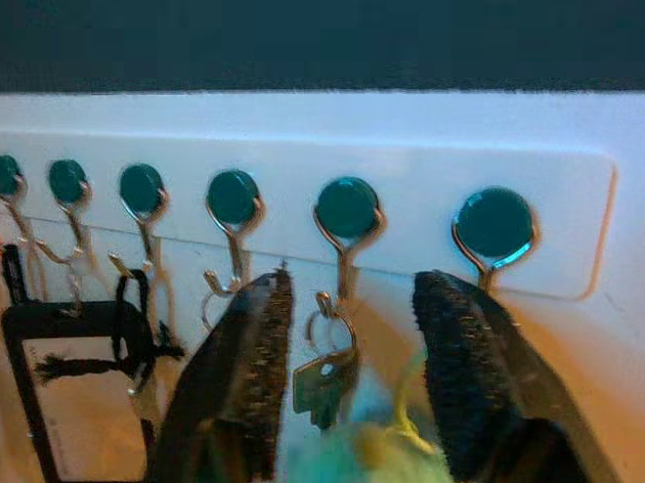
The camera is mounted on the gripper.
- point (232, 133) to the hook at (347, 215) dist: 49 mm
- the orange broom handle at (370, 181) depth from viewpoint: Orange broom handle not found
